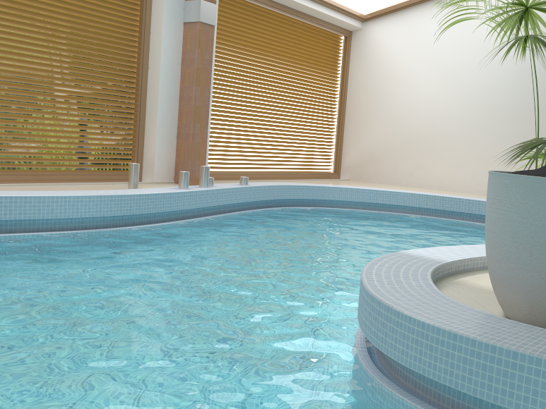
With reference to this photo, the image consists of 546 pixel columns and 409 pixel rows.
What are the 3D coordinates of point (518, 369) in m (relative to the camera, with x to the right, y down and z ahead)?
(0.81, 0.55, 2.06)

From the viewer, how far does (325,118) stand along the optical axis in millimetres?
12661

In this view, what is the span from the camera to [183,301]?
12.0 feet

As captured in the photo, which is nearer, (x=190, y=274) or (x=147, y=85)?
(x=190, y=274)

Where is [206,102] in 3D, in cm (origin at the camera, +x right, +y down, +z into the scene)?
(-91, -140, 861)

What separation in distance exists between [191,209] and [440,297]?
477 centimetres

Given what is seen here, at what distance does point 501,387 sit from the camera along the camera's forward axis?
2099 millimetres

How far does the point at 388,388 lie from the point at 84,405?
1.16 m

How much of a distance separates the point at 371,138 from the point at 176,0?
212 inches

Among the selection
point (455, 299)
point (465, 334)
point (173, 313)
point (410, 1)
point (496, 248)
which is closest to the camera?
point (465, 334)

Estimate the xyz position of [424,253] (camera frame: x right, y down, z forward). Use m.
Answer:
(0.94, 0.30, 3.85)

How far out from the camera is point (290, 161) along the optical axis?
38.6 feet

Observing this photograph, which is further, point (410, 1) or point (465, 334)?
point (410, 1)

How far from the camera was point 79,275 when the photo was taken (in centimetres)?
410

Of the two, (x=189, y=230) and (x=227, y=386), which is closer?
(x=227, y=386)

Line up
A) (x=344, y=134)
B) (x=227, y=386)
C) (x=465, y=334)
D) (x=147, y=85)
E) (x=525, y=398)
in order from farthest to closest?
1. (x=344, y=134)
2. (x=147, y=85)
3. (x=227, y=386)
4. (x=465, y=334)
5. (x=525, y=398)

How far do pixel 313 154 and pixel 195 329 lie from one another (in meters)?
9.47

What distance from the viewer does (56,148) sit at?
7709mm

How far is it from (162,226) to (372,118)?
6953 millimetres

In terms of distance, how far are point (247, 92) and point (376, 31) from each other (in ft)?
11.2

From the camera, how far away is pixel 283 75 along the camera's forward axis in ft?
36.9

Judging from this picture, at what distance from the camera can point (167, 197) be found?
21.6 ft

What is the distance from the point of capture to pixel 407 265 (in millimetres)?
3414
